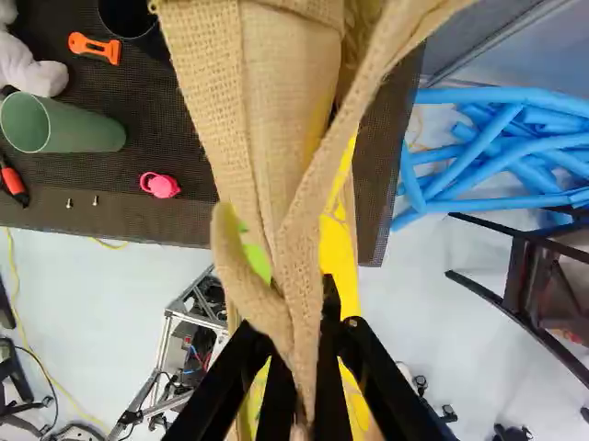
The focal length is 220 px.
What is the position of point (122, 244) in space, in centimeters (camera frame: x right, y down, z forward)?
(-100.2, 9.0, 120.6)

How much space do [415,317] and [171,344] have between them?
1.282 meters

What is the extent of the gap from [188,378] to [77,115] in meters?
0.891

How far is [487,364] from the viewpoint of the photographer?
1423 mm

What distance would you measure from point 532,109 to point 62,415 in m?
3.440

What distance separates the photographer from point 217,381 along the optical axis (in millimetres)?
94

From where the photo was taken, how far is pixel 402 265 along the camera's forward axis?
1.239 m

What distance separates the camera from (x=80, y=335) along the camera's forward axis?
136.3cm

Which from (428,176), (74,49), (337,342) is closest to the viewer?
(337,342)

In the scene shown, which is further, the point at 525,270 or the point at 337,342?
the point at 525,270

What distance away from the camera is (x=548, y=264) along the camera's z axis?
0.731 metres

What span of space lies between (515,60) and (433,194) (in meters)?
0.515

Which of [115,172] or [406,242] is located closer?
[115,172]

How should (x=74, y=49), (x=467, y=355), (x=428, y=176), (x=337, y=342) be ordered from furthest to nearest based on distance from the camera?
(x=467, y=355), (x=428, y=176), (x=74, y=49), (x=337, y=342)

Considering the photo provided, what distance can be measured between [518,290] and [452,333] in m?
0.692

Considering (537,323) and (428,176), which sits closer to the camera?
(537,323)

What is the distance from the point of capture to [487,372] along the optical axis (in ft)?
4.724

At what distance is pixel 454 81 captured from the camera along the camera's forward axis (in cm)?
89.4

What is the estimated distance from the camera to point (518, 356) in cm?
141.1

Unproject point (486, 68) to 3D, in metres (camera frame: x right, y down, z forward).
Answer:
(0.652, -0.571, 0.758)

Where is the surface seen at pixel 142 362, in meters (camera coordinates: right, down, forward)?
(-1.059, 0.882, 1.417)

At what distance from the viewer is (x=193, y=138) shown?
0.466m

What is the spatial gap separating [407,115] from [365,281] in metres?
0.989
